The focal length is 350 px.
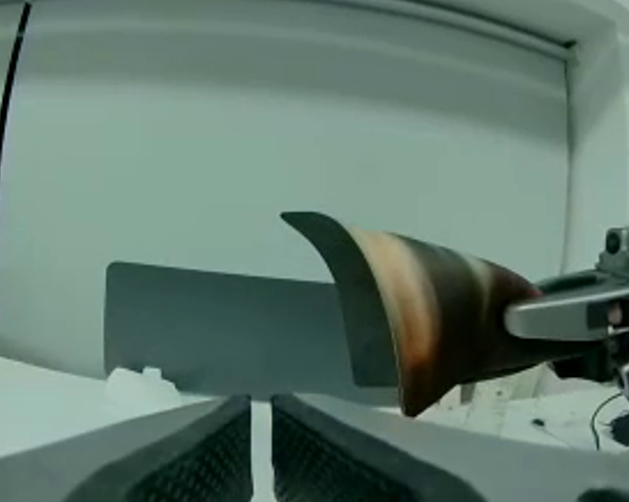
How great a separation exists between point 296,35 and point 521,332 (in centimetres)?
90.4

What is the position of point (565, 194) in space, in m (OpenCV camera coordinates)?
(0.815, -0.168, 1.026)

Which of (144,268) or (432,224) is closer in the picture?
(144,268)

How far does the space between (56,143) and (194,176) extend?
1.366 feet

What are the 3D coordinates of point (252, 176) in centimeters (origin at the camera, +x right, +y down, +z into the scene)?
(-15.6, -19.2, 86.2)

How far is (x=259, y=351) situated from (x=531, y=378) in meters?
0.964

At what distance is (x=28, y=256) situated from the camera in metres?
0.780

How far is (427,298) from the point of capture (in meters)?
0.225

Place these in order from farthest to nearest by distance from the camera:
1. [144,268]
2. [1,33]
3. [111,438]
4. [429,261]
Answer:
1. [1,33]
2. [144,268]
3. [429,261]
4. [111,438]

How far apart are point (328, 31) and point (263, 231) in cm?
58.3

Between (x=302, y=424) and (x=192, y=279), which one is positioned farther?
(x=192, y=279)

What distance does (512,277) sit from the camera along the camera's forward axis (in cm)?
26.2

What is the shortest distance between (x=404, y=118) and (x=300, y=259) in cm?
47.5

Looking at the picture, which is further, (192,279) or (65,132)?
(65,132)

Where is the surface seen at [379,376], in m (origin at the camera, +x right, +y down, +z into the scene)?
(0.064, 0.122, 0.334)

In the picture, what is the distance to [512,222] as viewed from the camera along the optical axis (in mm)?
996

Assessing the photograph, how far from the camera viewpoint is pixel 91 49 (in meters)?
0.755

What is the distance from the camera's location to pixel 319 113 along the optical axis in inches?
34.46

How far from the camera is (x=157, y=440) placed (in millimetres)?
71

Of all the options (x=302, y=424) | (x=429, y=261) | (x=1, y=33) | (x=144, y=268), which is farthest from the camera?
(x=1, y=33)

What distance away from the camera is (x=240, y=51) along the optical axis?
827 millimetres

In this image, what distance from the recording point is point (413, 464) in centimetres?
6.5

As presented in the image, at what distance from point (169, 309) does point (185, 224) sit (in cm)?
31.9
